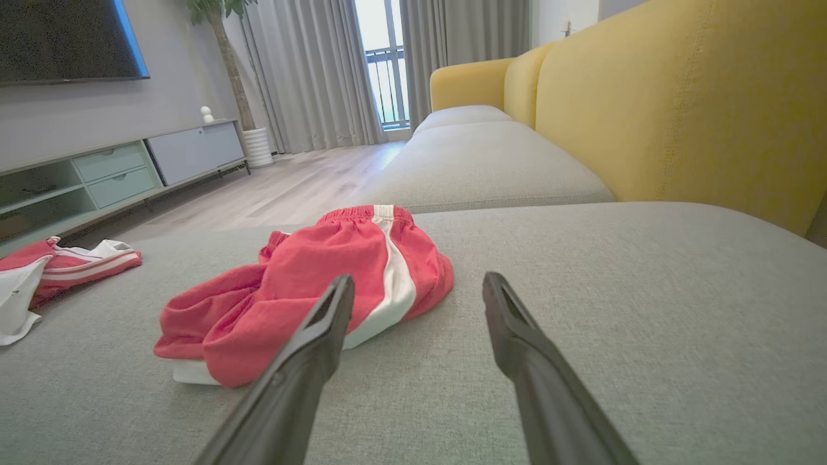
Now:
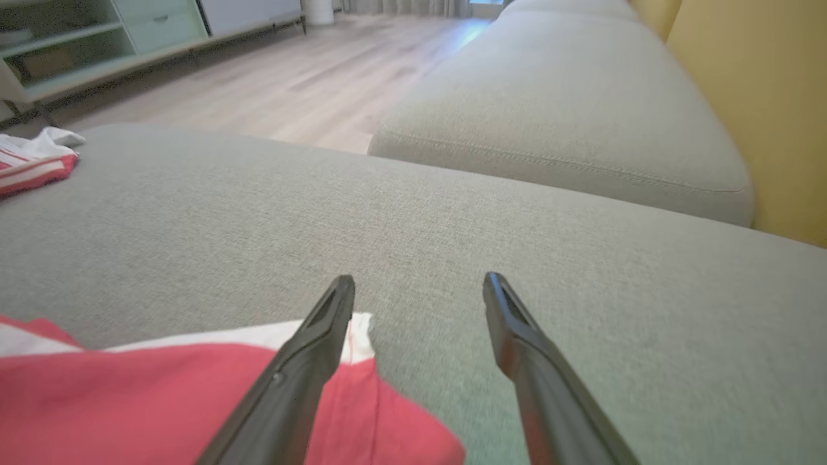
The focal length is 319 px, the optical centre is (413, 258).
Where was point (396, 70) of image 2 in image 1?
[338, 187]
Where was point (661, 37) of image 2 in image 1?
[531, 127]
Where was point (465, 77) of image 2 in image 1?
[408, 169]
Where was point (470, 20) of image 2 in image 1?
[388, 144]
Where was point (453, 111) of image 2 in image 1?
[408, 187]
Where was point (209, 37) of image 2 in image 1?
[164, 187]
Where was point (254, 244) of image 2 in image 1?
hidden
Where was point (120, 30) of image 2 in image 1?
[81, 190]
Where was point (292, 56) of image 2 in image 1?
[242, 192]
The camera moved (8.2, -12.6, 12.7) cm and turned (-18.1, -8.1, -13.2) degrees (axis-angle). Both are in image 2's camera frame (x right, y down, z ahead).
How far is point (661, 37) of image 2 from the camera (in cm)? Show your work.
Same point in image 1: (531, 127)
Lens distortion: too large to triangulate
Estimated depth ≈ 108.9 cm
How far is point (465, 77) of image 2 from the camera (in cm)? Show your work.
Same point in image 1: (408, 169)
Lens distortion: small
Without the rotation = (408, 169) rotated by (18.1, 8.1, 13.2) degrees = (493, 51)
Disparity in x = 493 - 465 = 28 px
Pixels from centre = 493 - 413 = 80 px
Depth = (focal length · move right - pixels from centre · move ahead) / disparity = (319 · 8.2 - 80 · 12.7) / 28 = (2615.8 - 1016) / 28 = 1599.8 / 28 = 57.1 cm
